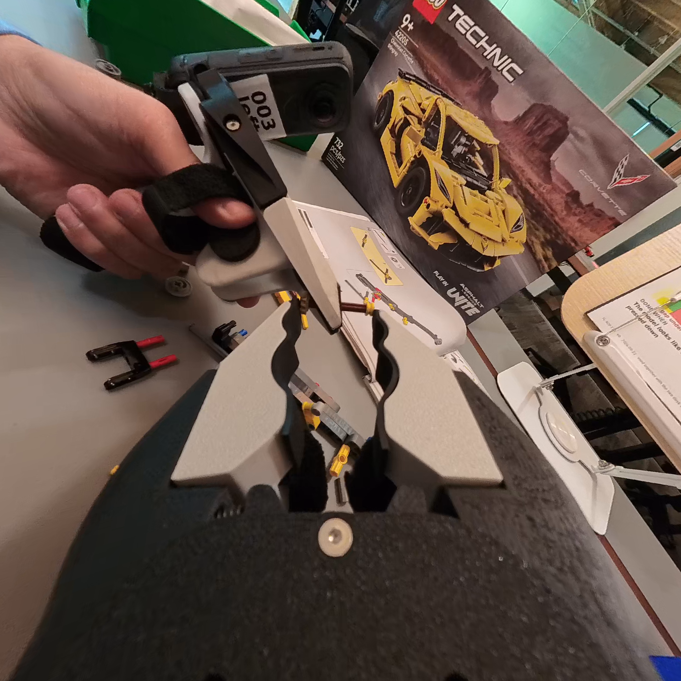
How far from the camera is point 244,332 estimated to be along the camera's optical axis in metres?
0.227

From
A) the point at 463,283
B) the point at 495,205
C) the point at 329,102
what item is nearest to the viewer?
the point at 329,102

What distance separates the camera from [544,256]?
37.5 cm

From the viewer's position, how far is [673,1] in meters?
2.670

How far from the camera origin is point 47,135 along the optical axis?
0.447 feet

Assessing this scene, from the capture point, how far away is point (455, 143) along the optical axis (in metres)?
0.384

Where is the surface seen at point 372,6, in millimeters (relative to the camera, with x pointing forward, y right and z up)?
(1162, 131, 1360)

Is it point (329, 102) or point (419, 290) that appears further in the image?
point (419, 290)

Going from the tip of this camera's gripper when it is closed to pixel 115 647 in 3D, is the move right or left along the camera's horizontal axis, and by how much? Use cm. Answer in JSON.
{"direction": "left", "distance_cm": 3.0}

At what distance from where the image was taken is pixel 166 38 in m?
0.296

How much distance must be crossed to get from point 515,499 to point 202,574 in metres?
0.060

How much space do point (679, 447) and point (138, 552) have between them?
0.438 m

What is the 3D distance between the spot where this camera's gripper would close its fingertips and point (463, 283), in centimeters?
35.4

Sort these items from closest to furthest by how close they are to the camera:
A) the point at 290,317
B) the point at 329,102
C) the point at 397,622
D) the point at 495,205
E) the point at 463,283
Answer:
the point at 397,622 < the point at 290,317 < the point at 329,102 < the point at 495,205 < the point at 463,283

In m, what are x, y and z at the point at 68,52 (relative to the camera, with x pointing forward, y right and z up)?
(0.293, -0.279, 0.295)

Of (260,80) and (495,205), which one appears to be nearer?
(260,80)

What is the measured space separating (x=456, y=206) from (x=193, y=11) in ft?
1.188

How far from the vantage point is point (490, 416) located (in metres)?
0.077

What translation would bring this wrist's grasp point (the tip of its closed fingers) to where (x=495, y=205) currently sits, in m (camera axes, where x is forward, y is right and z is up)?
(0.232, 0.209, 0.166)

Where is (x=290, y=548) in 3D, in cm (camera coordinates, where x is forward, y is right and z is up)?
(4.8, -0.8, -3.5)

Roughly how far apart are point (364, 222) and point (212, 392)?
436 mm

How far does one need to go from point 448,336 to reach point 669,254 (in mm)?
245

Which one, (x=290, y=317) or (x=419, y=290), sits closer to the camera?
(x=290, y=317)

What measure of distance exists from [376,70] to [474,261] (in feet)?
0.996

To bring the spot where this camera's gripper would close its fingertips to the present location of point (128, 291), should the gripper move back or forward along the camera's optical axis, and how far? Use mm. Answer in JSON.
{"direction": "forward", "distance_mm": 47}

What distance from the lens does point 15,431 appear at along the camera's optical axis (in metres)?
0.135

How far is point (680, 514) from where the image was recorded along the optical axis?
1820 mm
